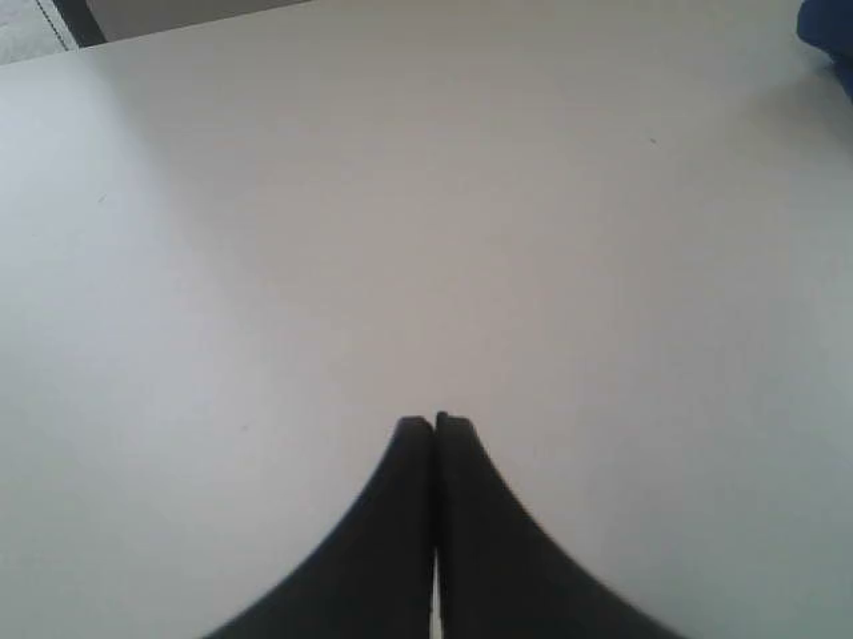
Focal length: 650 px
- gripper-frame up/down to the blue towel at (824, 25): up 0.081 meters
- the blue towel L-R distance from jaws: right 0.229 meters
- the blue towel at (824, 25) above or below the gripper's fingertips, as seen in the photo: above
